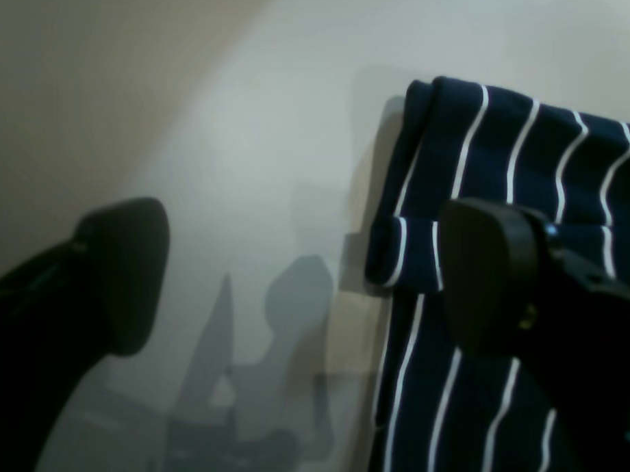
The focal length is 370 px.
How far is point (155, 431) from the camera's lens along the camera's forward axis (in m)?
0.175

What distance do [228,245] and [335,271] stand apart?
0.177 feet

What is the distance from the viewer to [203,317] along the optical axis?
0.588 ft

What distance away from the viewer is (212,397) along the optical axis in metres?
0.177

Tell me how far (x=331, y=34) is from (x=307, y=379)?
0.568ft

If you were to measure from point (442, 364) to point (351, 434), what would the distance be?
5.5 cm

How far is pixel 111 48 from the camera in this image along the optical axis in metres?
0.186

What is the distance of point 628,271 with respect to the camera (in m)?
0.176

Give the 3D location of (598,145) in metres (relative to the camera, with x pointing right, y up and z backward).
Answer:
(0.138, 0.044, -0.182)

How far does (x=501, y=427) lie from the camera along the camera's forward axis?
0.175 metres

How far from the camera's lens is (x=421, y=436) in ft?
0.565

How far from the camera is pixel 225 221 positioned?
0.598 feet

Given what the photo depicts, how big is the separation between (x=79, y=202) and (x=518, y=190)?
0.215m

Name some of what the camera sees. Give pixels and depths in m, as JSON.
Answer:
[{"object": "t-shirt", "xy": [584, 169], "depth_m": 0.186}]

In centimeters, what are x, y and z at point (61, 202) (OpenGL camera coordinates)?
(-12.3, 1.6, -17.9)
